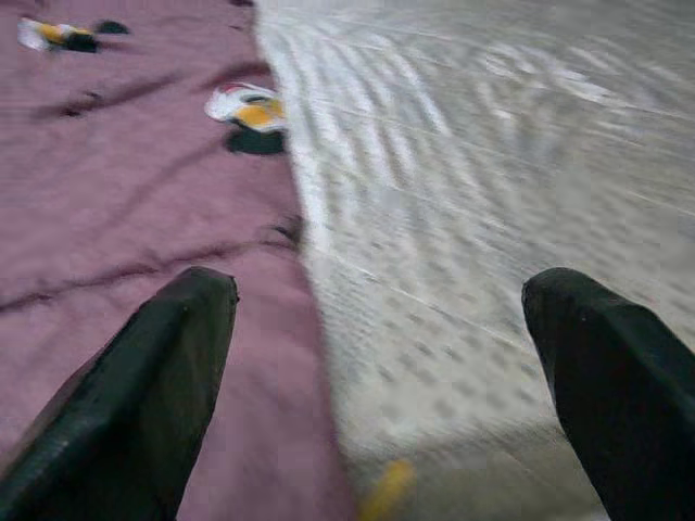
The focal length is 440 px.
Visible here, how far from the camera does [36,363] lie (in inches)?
8.46

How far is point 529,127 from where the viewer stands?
45.3 centimetres

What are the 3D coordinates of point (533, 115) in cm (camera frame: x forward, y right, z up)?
(47.4, 20.0, 15.3)

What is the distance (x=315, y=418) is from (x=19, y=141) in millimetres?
364

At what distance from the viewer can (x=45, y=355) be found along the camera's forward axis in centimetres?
21.8

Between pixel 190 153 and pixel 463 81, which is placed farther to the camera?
pixel 463 81

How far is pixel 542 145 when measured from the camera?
42.6cm

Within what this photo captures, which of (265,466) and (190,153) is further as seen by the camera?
(190,153)

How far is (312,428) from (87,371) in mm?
128

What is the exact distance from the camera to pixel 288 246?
0.274 metres

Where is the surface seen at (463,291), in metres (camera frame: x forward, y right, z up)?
(0.288, 0.075, -0.022)

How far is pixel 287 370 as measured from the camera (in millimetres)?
190

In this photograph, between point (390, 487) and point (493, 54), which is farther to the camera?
point (493, 54)

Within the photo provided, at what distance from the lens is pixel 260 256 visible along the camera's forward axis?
0.854 feet

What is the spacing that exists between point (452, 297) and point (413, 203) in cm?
10.2

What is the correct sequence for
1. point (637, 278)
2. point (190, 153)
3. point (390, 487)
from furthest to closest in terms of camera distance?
point (190, 153) > point (637, 278) > point (390, 487)

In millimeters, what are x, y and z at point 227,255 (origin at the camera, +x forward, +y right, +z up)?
(270, -73, 1)

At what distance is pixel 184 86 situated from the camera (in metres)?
0.447

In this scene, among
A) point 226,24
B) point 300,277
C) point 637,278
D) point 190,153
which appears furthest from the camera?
point 226,24

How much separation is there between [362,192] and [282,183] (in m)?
0.066

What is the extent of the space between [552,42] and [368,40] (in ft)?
0.882

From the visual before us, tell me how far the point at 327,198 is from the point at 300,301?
149 mm

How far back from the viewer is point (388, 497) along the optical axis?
209mm
